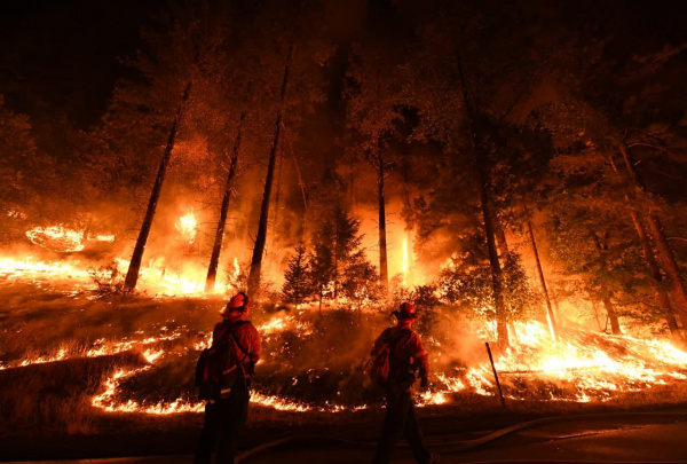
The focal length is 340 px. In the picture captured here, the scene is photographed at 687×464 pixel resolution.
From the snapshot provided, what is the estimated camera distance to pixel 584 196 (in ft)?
60.4

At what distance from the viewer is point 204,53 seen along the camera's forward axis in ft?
59.8

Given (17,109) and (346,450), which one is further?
(17,109)

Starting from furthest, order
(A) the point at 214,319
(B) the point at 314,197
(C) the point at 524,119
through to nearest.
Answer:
(B) the point at 314,197, (C) the point at 524,119, (A) the point at 214,319

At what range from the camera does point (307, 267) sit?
13734mm

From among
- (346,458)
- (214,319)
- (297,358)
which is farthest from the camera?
(214,319)

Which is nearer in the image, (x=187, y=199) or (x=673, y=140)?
(x=673, y=140)

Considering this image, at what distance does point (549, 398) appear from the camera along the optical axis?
10.0 metres

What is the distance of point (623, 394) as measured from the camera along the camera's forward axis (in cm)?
1028

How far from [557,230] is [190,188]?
76.9 feet

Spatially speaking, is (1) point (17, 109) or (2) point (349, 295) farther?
(1) point (17, 109)

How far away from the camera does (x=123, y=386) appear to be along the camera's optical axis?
29.7 feet

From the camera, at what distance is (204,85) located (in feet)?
59.5

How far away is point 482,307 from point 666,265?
9625mm

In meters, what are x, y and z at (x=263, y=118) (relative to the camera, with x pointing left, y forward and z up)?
(4.21, 18.17, 6.00)

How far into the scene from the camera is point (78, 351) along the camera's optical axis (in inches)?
428

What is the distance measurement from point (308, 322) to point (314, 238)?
3797mm

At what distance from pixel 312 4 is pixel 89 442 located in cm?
1955

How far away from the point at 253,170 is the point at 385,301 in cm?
1721

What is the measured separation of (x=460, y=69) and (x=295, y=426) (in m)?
15.1

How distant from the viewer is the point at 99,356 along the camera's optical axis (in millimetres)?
10062

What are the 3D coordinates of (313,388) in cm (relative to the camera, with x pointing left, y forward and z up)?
(85, 964, -440)

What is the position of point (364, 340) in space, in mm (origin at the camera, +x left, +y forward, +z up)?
(-723, 11719, -3711)
